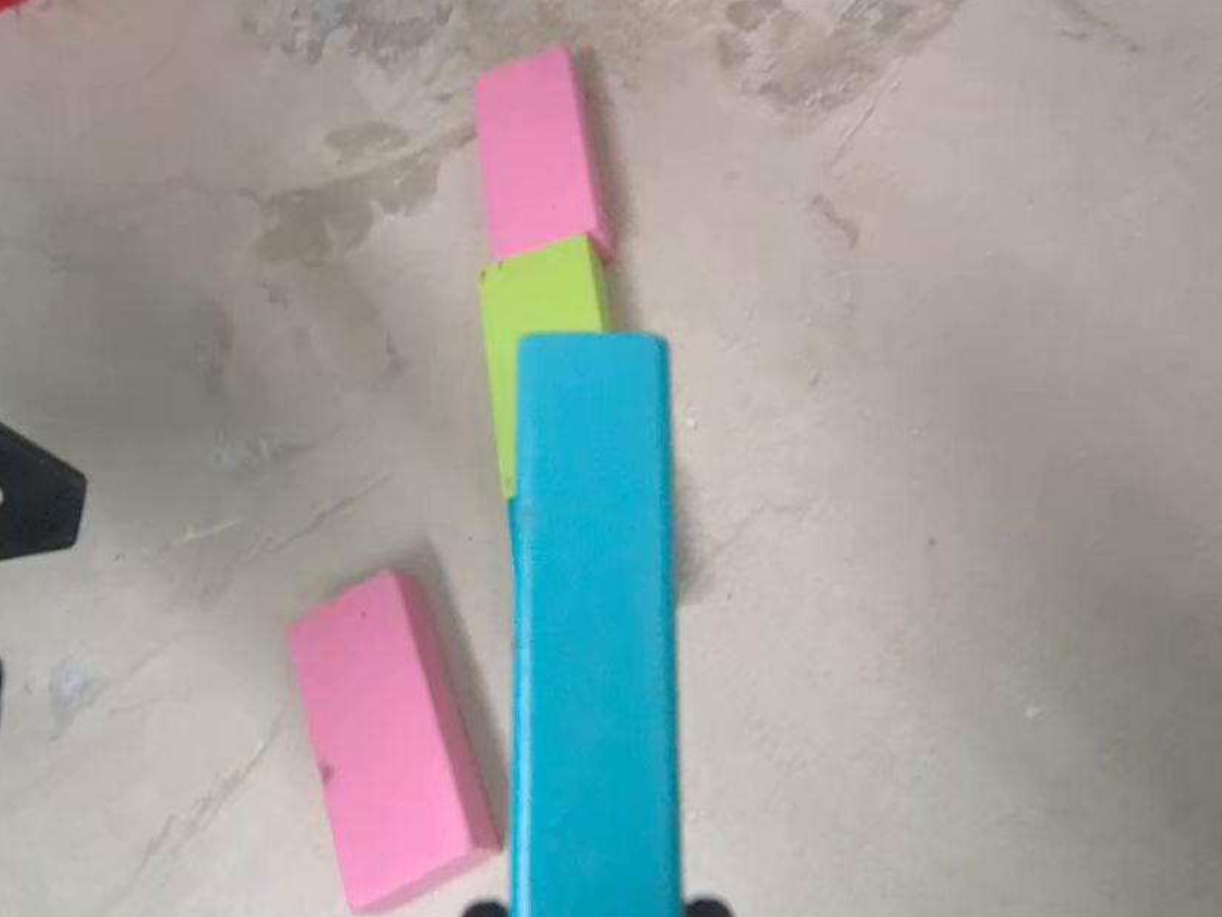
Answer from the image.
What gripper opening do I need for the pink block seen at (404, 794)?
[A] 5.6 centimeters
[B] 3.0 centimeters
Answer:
[B]
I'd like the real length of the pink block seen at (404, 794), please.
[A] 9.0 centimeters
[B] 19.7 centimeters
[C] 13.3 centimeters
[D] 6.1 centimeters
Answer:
[D]
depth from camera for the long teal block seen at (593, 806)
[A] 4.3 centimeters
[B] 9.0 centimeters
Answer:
[B]
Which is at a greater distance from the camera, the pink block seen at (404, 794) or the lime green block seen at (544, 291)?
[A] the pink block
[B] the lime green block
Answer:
[B]
